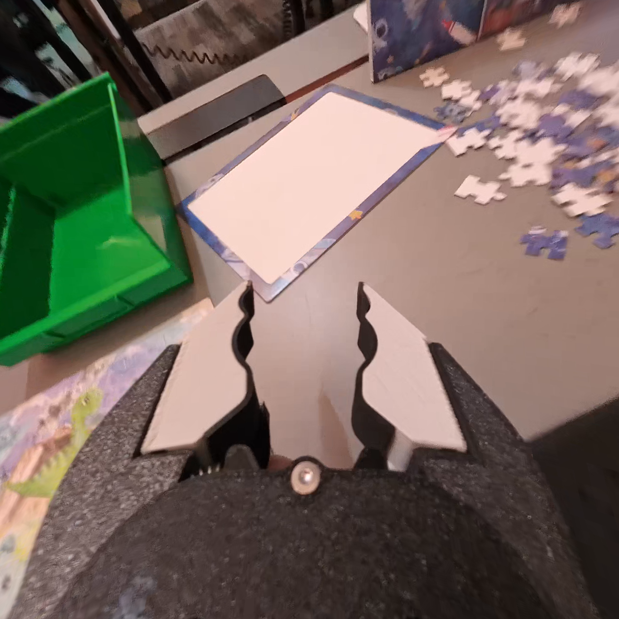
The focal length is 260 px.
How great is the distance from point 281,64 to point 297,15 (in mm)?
1582

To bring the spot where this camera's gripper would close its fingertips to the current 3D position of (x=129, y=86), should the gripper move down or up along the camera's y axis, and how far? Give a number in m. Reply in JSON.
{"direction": "up", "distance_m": 1.216}

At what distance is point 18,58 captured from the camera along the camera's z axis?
4.555ft

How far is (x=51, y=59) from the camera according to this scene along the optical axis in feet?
5.287

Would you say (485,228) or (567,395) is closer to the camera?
(567,395)

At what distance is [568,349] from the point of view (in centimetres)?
19.5

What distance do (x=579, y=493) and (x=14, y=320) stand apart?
49.8 centimetres

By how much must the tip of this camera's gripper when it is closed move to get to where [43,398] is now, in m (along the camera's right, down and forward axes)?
(-0.275, 0.106, 0.116)

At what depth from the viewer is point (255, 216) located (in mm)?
315

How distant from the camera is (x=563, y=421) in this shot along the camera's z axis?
0.179 metres

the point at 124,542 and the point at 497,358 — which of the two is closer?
the point at 124,542

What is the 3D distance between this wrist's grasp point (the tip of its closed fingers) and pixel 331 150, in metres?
0.265

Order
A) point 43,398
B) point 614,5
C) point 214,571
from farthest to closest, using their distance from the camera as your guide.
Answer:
point 614,5 > point 43,398 > point 214,571

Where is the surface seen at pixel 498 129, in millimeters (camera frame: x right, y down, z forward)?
(212, -201, 290)

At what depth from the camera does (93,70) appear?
1718mm

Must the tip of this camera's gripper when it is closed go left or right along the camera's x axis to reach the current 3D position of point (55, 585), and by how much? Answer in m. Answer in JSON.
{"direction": "left", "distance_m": 0.041}

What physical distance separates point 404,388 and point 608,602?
0.183m

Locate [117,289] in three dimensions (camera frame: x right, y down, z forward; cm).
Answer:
(-17.9, -1.9, 24.3)

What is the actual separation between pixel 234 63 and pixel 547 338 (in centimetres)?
260.6

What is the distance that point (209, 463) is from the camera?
6.5 centimetres

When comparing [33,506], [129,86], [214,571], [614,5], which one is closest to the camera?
[214,571]

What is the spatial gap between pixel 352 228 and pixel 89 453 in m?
0.268

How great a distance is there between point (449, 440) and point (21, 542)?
35.0 centimetres

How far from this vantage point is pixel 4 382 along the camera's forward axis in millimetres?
288

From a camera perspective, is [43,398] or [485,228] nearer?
[485,228]

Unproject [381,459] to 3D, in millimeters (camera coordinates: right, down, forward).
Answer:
(16, 34, 58)

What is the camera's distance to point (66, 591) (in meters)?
0.040
